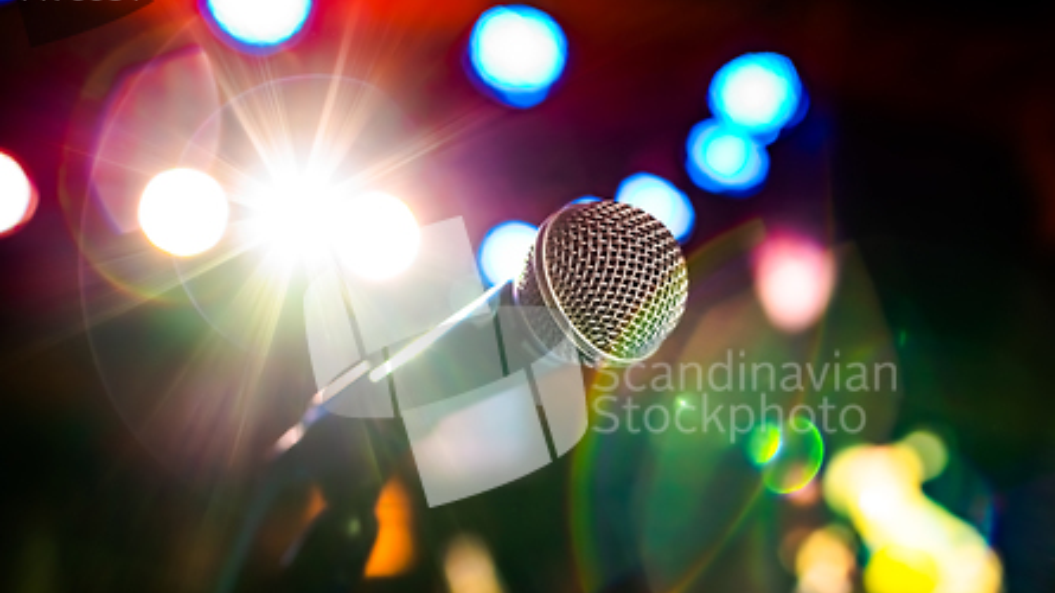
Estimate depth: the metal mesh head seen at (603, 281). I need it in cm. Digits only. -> 23.1
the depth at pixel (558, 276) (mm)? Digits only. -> 227
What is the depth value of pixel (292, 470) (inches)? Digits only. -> 8.3
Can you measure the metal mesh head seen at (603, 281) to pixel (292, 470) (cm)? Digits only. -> 10.7
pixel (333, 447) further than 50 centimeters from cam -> No
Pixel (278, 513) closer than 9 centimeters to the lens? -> No
